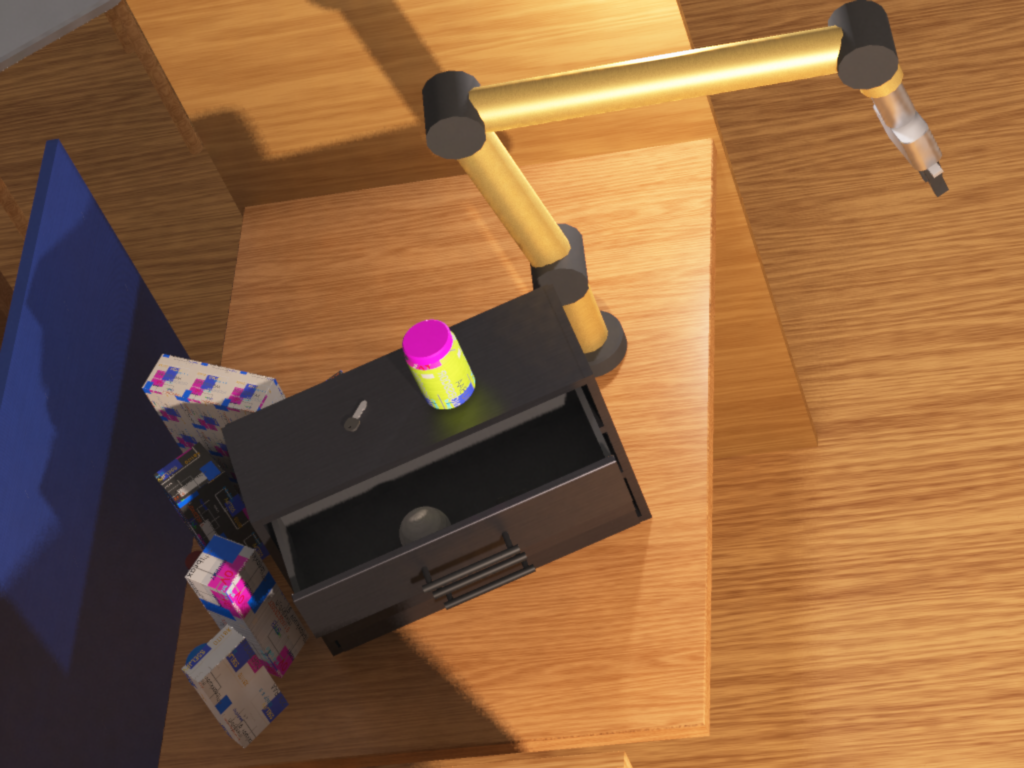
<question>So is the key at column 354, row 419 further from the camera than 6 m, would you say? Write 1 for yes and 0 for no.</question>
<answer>0</answer>
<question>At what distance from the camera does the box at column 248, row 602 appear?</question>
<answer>Around 3.48 m</answer>
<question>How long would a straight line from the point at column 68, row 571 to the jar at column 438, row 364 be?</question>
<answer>Around 0.89 m</answer>
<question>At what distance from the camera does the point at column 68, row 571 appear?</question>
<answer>Around 3.93 m</answer>
